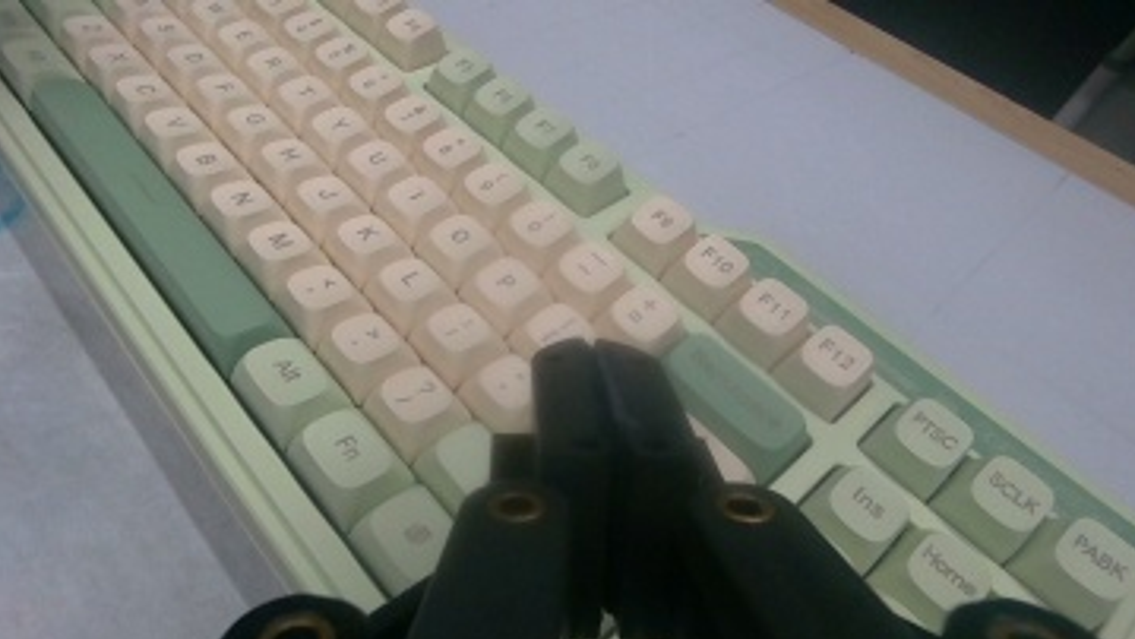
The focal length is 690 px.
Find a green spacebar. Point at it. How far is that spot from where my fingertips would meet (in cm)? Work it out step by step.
Where the fingertips would meet: at (587, 419), depth ≈ 11.2 cm
Green spacebar: at (229, 317), depth ≈ 15.3 cm
Forward = object depth − fingertip depth = 15.3 − 11.2 = 4.1 cm
Right of the fingertips ≈ -7.6 cm
Down from the fingertips ≈ -2.0 cm
Distance = √(forward² + right² + down²) = √(4.1² + (-7.6)² + (-2.0)²) = 8.9 cm
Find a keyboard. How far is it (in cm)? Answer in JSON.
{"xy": [346, 226], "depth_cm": 17.3}
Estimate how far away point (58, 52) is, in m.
0.212
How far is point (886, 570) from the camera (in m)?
0.138
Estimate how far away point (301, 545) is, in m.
0.133
